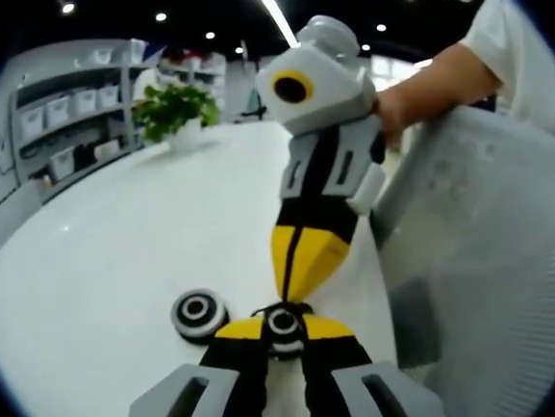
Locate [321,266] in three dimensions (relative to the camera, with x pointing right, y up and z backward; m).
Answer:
(0.025, -0.033, -0.112)

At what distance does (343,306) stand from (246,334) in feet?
0.307

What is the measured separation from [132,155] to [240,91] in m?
4.281

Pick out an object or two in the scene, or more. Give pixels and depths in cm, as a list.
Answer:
- small metal wheel (284, 328): 11.6 cm

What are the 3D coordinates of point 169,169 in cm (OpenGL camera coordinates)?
(-31.0, 11.6, -52.8)

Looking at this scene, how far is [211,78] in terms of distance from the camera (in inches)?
135.54

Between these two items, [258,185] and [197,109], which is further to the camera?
[197,109]

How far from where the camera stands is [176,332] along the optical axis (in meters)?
0.123

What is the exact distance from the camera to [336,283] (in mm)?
166

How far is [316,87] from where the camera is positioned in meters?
0.112

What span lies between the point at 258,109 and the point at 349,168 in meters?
2.055

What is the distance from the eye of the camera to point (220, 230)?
246 millimetres

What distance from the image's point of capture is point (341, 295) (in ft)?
0.508

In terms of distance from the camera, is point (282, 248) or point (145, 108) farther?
point (145, 108)

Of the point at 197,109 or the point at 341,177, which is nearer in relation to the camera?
the point at 341,177

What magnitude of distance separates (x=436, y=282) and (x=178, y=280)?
249 millimetres

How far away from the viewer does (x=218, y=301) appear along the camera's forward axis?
0.437 feet

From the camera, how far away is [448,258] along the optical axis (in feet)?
0.449
